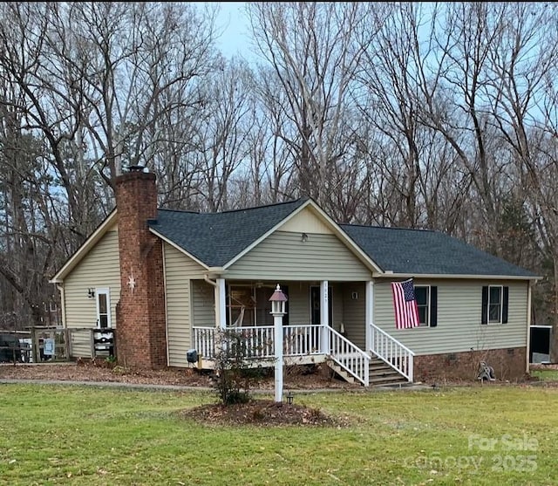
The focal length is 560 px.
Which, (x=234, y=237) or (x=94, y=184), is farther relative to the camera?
(x=94, y=184)

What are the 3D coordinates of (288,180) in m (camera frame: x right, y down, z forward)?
(0.55, -3.76, 33.53)

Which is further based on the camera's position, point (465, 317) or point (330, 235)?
point (465, 317)

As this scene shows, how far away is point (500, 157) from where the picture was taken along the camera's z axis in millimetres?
32312

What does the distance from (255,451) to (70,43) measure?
21.0 metres

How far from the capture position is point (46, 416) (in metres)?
8.32

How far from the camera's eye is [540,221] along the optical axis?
3269cm

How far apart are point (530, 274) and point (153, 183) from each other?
1378 cm

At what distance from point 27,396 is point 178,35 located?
19.5 m

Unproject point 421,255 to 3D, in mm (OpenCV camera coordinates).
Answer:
(4747, 407, 18625)

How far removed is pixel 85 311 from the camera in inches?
690

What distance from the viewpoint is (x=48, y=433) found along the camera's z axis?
709 cm

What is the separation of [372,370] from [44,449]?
412 inches

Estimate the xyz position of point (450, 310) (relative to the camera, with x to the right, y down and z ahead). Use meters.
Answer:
(5.54, 2.17, 18.09)

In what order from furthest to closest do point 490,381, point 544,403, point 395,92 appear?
point 395,92 > point 490,381 > point 544,403

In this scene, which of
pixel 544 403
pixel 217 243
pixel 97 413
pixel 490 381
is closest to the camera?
pixel 97 413

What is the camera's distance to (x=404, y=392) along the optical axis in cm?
1342

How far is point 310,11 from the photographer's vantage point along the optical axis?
28.3 m

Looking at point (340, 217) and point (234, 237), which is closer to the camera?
point (234, 237)

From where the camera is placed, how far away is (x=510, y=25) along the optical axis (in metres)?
24.8

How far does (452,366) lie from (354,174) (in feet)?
50.9

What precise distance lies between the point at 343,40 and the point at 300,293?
17.0 meters

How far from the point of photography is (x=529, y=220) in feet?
112
